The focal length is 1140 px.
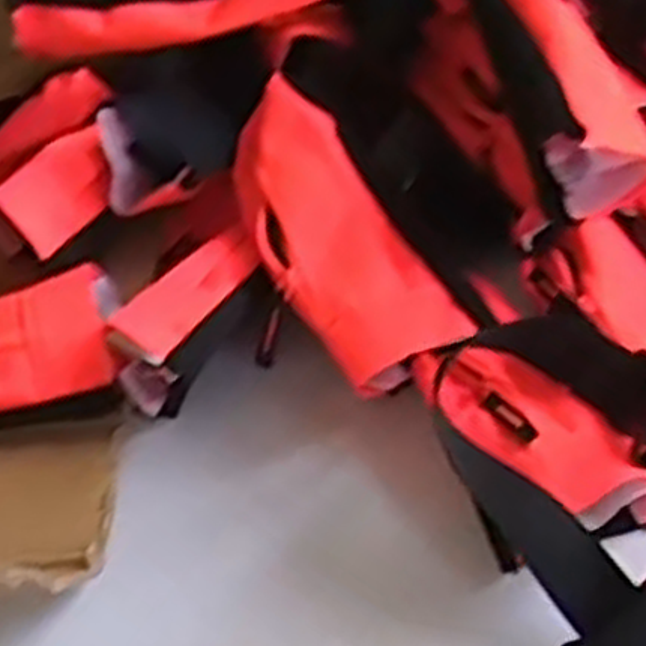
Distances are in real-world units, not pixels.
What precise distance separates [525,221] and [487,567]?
0.717 ft

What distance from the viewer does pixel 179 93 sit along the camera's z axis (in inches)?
29.72

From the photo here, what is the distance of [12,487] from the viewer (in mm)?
666

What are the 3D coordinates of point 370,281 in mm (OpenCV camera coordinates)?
(27, -23, 641)

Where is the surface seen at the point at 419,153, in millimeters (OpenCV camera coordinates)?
(65, -111, 753)

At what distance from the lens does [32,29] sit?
0.778 metres

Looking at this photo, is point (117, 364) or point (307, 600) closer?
point (307, 600)

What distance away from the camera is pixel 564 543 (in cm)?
55.6

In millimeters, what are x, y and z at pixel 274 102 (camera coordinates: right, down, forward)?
(-29, -137, 724)

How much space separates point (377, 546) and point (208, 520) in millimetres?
98

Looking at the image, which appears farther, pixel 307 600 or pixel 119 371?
pixel 119 371

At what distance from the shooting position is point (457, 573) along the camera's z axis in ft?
1.935

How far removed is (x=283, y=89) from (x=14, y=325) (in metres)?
0.216

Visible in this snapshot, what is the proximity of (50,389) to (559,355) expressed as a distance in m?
0.291

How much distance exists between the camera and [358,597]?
601 mm

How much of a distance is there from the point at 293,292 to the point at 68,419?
6.07 inches

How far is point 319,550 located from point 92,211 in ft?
0.906

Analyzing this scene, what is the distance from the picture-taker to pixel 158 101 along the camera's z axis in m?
0.746

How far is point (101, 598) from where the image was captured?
0.628 metres

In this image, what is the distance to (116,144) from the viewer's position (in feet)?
2.410
